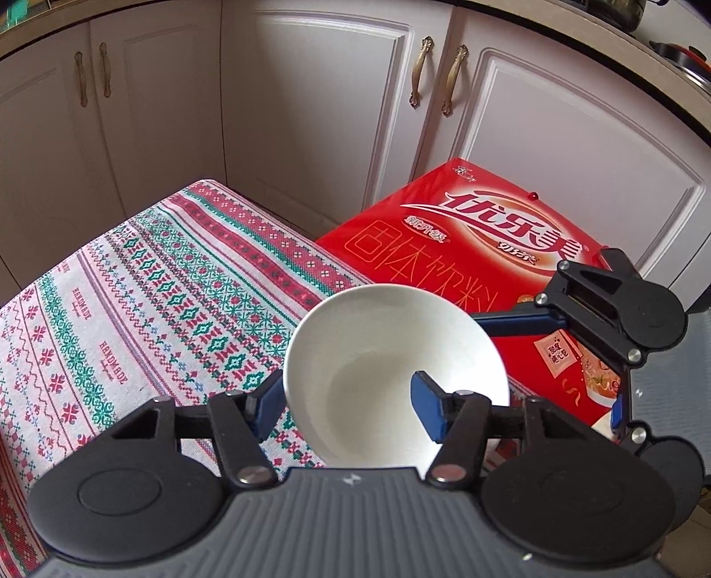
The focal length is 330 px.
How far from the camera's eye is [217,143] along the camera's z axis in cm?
89.9

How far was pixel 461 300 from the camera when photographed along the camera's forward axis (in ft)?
0.891

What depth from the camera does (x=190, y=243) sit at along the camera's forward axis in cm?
25.8

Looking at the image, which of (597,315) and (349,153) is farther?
(349,153)

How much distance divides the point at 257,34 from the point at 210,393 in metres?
0.828

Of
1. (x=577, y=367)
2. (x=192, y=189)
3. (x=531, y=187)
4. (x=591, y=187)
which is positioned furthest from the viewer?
(x=531, y=187)

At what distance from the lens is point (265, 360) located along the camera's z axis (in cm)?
20.3

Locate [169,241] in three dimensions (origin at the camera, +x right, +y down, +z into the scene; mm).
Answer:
(-160, -50, 257)

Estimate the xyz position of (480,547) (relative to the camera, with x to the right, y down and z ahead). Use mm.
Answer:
(19, 37, 36)

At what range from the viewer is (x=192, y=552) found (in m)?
0.034

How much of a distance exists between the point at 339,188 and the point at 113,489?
0.793 metres

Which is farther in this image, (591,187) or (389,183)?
(389,183)

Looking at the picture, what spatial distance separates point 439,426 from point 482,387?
66 mm

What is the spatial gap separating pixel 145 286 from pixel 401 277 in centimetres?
21.1

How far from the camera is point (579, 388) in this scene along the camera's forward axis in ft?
0.763

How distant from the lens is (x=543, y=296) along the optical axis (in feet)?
0.519

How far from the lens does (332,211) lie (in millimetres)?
843

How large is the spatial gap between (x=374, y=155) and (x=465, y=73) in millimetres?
266

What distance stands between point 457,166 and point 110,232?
458mm

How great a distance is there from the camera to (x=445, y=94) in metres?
0.491

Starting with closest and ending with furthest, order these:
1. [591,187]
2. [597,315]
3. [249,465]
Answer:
1. [249,465]
2. [597,315]
3. [591,187]

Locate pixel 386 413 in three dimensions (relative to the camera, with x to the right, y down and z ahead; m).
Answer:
(0.019, 0.063, 0.173)
